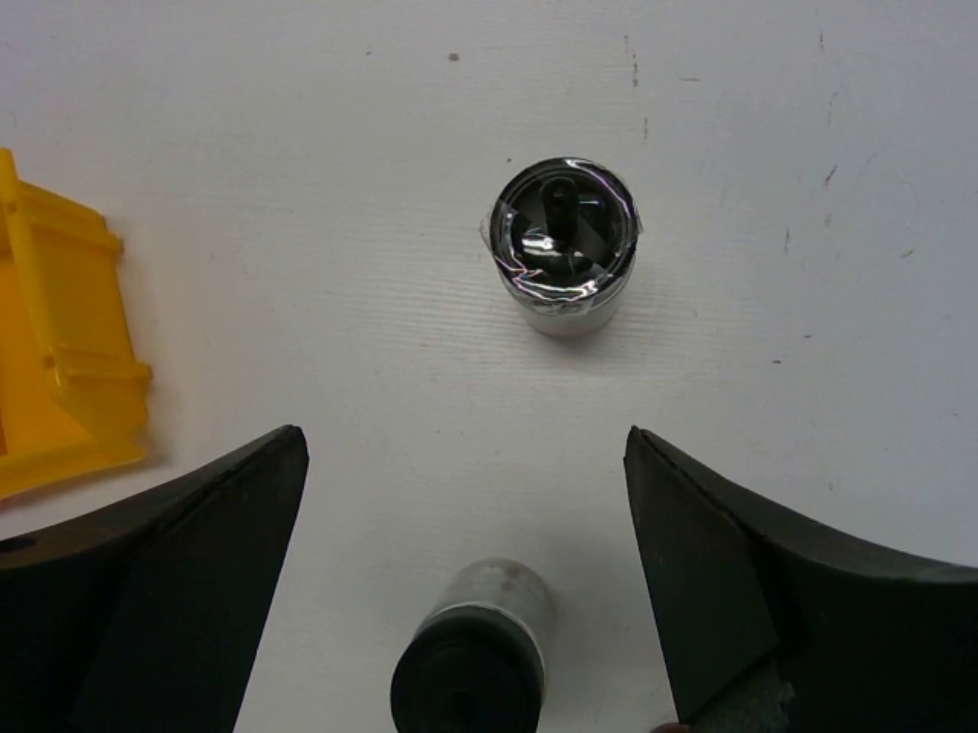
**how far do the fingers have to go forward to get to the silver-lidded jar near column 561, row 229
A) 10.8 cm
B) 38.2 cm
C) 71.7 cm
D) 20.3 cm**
A

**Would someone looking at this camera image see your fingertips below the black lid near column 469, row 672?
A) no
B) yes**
A

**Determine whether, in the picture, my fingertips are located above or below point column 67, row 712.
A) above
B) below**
A

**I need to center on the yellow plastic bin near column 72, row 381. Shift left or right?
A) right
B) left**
B

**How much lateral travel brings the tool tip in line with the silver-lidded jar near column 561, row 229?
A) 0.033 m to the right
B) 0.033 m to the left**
A

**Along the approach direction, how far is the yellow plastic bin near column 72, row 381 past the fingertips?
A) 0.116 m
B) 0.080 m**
A

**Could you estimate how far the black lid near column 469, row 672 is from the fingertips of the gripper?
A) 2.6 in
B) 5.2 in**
B

